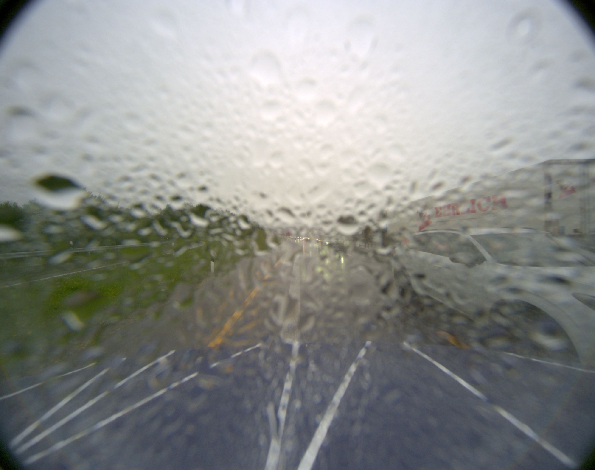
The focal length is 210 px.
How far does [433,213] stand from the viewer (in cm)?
1364

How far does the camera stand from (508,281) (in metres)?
2.73

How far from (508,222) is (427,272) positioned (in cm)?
826

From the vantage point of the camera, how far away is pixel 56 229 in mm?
19904

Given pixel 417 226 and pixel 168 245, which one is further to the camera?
pixel 168 245

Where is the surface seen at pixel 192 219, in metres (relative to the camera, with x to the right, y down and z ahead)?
(-36.01, -5.92, 70.89)

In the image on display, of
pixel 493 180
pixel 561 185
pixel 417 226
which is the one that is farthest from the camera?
pixel 417 226

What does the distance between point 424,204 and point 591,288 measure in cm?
1378

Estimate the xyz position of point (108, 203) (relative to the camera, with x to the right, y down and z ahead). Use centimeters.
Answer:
(-2494, -444, 2735)

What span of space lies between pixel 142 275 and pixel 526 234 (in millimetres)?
16120

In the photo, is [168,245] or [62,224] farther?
[168,245]

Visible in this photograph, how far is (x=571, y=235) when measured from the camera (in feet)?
22.3

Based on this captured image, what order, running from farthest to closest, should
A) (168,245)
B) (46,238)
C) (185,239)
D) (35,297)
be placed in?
1. (185,239)
2. (168,245)
3. (46,238)
4. (35,297)

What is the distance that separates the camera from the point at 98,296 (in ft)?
21.7

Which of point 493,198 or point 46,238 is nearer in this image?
point 493,198

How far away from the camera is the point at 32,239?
16.6 m

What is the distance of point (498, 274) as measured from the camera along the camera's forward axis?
2.98 metres

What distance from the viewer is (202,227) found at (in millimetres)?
72493

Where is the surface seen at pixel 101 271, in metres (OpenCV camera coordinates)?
(-8.99, 1.56, 9.52)

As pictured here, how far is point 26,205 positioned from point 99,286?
20.5m

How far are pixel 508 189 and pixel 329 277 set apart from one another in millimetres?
8419

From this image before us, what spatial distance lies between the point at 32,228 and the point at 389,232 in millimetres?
31532

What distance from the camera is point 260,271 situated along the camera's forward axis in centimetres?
999
